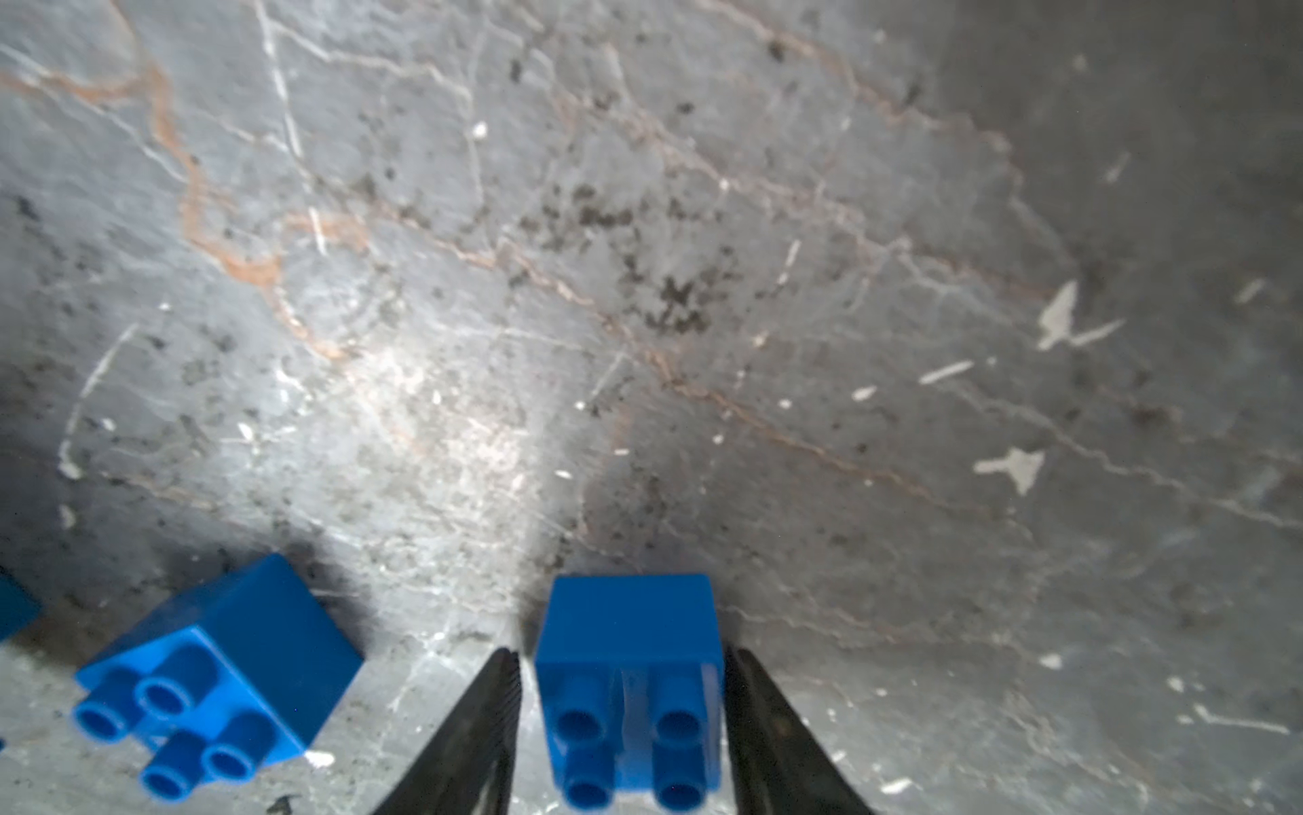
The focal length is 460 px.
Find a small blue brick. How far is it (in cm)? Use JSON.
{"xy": [631, 652], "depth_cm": 7.8}
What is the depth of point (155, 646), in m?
0.080
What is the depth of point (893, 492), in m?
0.083
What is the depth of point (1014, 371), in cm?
7.4
